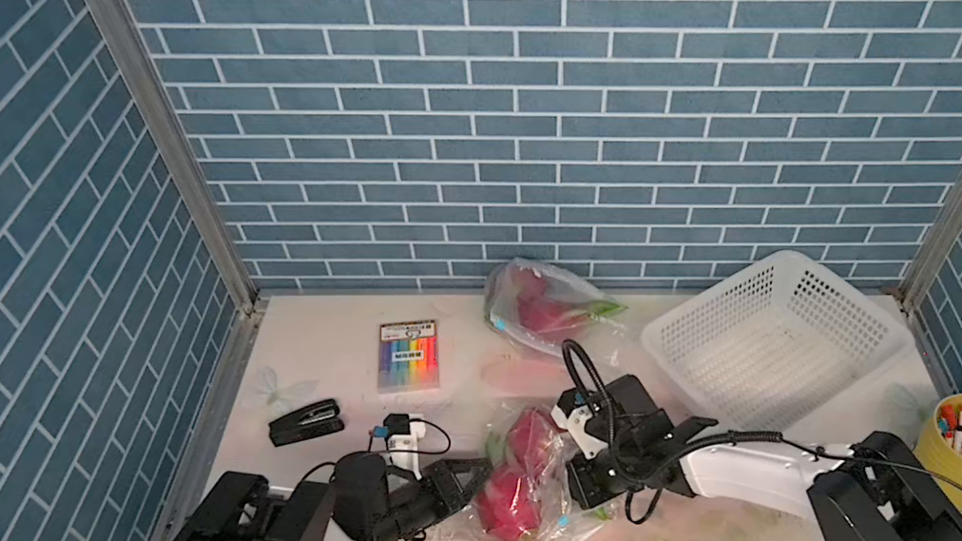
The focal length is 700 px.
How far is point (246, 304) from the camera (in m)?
1.258
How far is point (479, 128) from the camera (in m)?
1.021
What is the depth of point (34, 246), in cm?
76.2
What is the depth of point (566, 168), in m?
1.074
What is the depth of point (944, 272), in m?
1.196
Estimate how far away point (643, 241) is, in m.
1.195
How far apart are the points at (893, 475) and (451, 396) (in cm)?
69.1
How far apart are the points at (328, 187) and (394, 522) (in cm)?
56.6
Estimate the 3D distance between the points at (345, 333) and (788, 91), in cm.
78.7
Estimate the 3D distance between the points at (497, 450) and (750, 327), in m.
0.496
